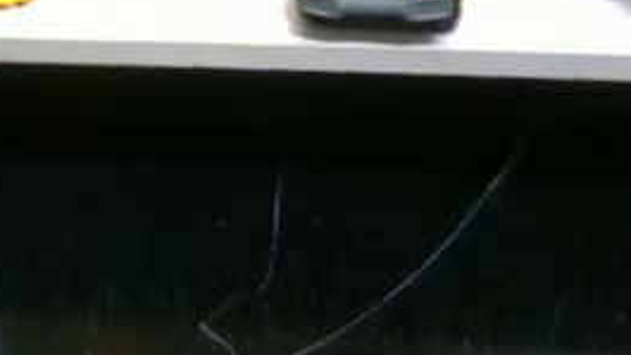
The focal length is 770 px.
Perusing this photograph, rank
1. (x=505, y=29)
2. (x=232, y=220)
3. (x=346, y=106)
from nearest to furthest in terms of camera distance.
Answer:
1. (x=505, y=29)
2. (x=232, y=220)
3. (x=346, y=106)

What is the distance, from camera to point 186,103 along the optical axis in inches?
17.24

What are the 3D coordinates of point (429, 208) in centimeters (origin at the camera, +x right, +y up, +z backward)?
(5.3, -1.4, -36.0)

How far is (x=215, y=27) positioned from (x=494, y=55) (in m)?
0.110

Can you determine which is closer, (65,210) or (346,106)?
(65,210)

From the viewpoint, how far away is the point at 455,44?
28.7cm

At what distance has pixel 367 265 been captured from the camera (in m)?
0.332

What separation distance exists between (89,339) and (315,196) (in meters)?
0.121

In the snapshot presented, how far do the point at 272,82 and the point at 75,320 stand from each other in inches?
7.56

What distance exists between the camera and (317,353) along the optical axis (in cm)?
29.5

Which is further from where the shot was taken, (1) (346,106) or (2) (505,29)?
(1) (346,106)

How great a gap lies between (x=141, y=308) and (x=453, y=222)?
0.141 m

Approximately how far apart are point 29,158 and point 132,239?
0.092 metres

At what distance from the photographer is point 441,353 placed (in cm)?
29.2

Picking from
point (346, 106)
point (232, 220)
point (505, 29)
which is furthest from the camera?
point (346, 106)

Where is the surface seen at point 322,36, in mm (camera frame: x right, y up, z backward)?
(3, 55, -298)

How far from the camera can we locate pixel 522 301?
12.27 inches

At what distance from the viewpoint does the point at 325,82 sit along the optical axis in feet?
1.474

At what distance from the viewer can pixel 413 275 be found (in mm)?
326

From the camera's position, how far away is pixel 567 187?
0.368 metres

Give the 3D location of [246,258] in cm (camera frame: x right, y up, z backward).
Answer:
(-3.0, -3.5, -33.8)

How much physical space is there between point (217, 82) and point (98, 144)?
8.1 centimetres
